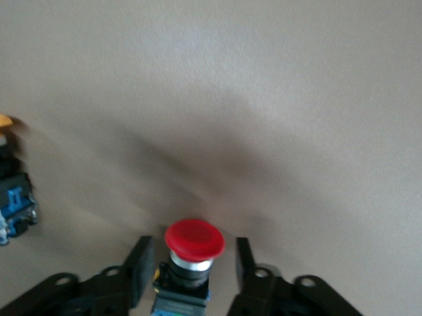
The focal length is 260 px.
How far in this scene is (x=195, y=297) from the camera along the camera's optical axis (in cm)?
16.9

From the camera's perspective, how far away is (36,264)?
193 millimetres

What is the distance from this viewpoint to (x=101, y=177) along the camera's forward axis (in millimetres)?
179

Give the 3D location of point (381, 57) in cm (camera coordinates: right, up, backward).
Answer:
(10.8, 6.5, -16.2)

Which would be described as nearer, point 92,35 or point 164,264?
point 92,35

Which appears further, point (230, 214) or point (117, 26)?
point (230, 214)

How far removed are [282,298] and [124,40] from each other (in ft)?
0.551

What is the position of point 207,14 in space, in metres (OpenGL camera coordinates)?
(-0.003, 0.090, -0.157)

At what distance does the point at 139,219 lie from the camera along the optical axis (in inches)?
7.33

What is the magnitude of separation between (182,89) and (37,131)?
0.103 meters

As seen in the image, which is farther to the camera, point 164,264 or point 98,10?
point 164,264

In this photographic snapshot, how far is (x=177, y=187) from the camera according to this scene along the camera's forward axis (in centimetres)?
18.1

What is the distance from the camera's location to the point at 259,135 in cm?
17.2

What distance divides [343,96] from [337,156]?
0.040m

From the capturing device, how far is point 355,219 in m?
0.185

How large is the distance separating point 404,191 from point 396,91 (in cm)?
7.1

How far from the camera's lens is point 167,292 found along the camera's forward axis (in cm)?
16.8
